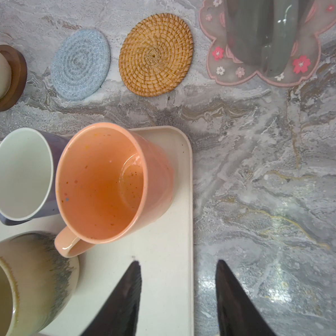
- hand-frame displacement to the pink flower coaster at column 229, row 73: right 6.5 cm, then up 7.6 cm, then forward 18.4 cm
